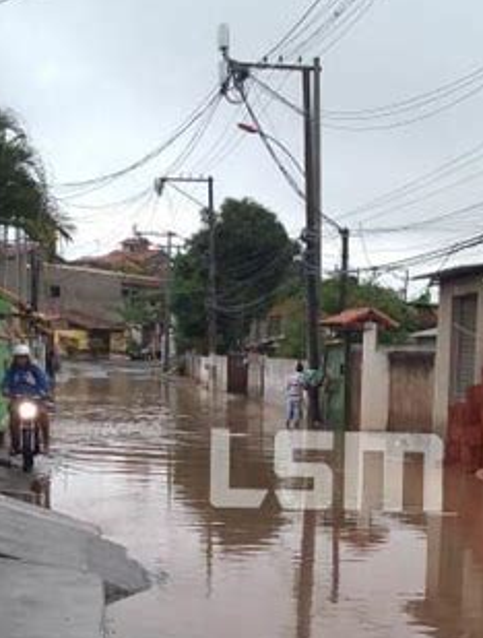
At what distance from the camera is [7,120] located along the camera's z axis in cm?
2081

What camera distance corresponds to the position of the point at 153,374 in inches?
2347

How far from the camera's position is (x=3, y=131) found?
67.9ft

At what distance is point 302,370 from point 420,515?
14.8 metres

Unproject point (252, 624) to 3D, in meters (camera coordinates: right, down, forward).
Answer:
(0.07, 2.11, 7.03)

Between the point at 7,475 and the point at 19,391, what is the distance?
3.89ft

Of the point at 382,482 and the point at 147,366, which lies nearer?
the point at 382,482

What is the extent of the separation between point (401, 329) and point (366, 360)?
6.16 metres

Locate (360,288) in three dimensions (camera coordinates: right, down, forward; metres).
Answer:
(4.59, -1.19, 39.97)

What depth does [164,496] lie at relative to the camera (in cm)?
1296

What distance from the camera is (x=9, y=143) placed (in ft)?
67.8

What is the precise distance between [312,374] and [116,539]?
13.9m

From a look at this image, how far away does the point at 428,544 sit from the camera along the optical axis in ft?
33.6

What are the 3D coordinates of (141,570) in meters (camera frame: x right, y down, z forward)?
(-0.83, 2.09, 8.54)

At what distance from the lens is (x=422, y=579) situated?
28.4 ft

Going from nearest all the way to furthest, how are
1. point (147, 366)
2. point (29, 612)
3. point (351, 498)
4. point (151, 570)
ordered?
point (29, 612)
point (151, 570)
point (351, 498)
point (147, 366)

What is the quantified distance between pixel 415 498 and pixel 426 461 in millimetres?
5080

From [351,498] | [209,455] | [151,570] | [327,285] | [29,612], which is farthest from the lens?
[327,285]

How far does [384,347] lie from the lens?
25678 millimetres

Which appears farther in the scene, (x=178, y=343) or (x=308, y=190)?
(x=178, y=343)

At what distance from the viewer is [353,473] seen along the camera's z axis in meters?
16.1

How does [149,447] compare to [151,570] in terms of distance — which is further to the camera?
[149,447]

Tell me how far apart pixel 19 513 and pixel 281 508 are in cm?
411
